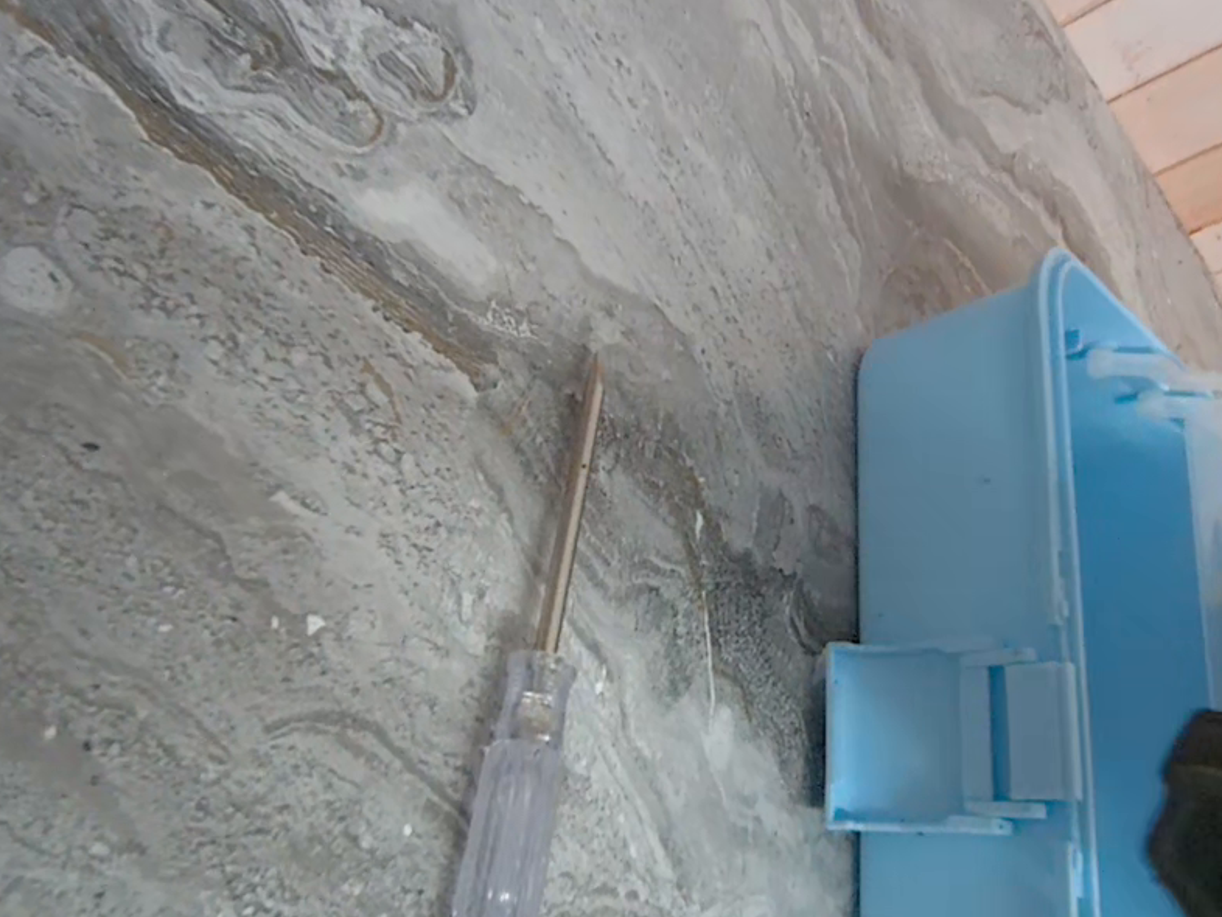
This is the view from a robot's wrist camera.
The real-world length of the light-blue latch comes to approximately 7.0 centimeters.
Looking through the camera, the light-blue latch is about 28.2 centimeters away.
